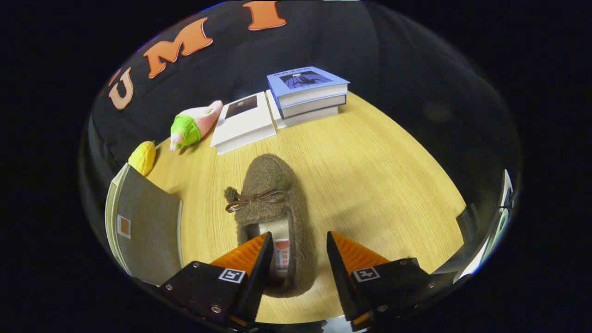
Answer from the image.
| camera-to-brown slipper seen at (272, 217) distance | 15 cm |
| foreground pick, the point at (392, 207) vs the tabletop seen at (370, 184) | the point at (392, 207) |
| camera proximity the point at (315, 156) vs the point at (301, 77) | the point at (315, 156) |
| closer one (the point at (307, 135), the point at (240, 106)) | the point at (307, 135) |
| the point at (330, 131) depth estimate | 32 cm |
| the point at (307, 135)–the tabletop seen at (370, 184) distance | 18 cm |
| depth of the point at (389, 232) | 17 cm |
